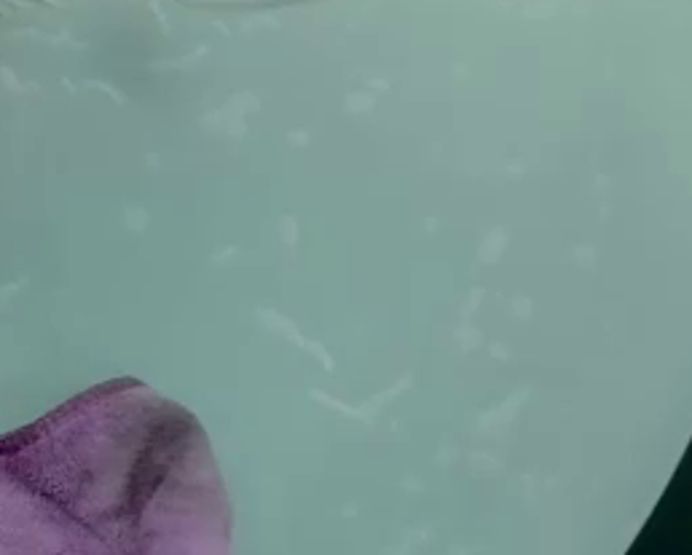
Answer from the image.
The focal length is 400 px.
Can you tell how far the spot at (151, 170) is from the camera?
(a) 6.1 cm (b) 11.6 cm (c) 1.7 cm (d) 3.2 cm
(b) 11.6 cm
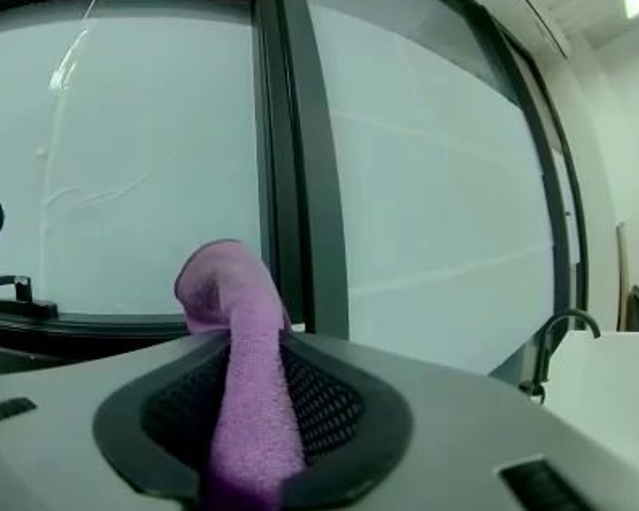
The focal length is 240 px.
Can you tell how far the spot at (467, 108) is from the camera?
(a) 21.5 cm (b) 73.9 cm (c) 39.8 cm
(b) 73.9 cm
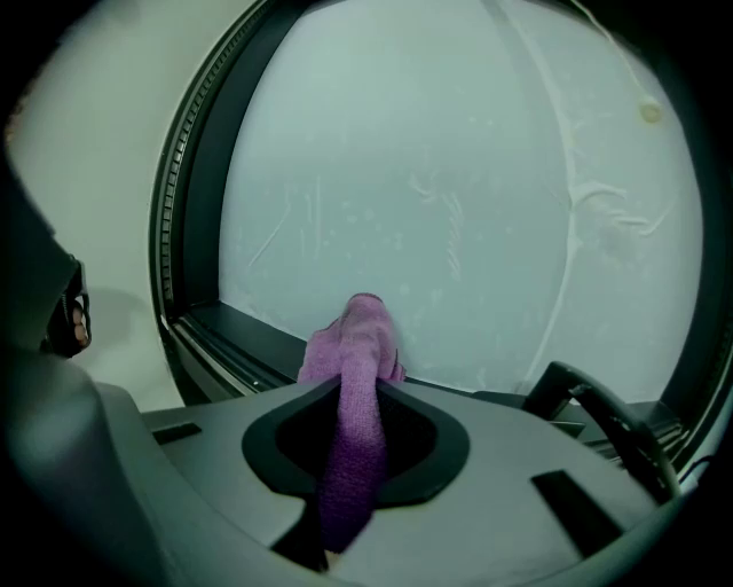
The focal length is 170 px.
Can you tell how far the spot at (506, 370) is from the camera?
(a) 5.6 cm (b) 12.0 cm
(b) 12.0 cm
